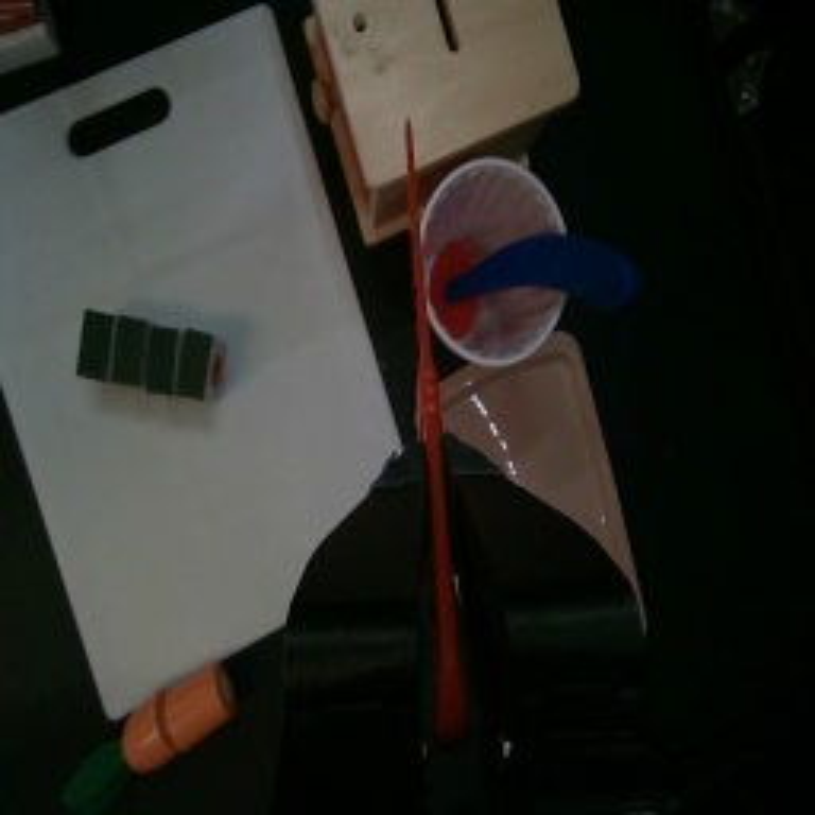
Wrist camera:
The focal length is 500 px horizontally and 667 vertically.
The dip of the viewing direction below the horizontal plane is 83 degrees.
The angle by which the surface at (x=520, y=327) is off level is 77 degrees.
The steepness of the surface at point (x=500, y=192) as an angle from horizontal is 82 degrees.
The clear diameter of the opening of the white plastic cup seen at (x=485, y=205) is 3.7 inches.
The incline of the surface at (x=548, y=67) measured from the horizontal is 1 degree.
